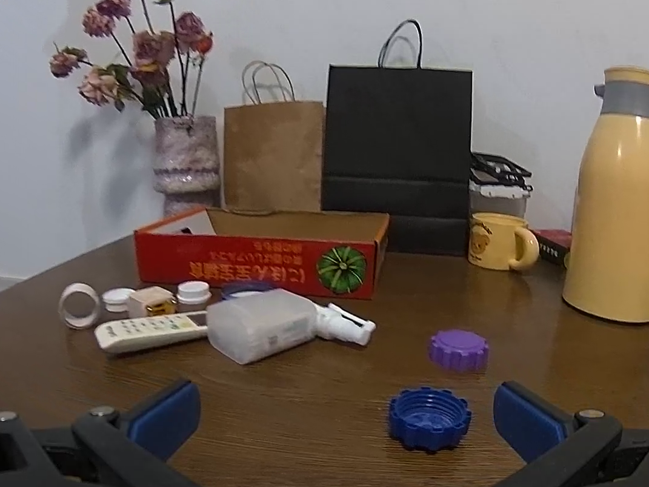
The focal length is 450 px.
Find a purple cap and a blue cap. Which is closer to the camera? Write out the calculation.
Purple cap: pixel (460, 350), depth ≈ 37.8 cm
Blue cap: pixel (429, 418), depth ≈ 27.5 cm
Compare the depths: 27.5 < 37.8
Closer to the camera: blue cap
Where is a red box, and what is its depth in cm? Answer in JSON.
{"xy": [318, 254], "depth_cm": 53.0}
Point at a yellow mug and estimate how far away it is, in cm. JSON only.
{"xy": [500, 243], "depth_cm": 68.0}
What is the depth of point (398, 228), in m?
0.776
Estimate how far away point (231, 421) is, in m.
0.296
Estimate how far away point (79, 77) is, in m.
0.870
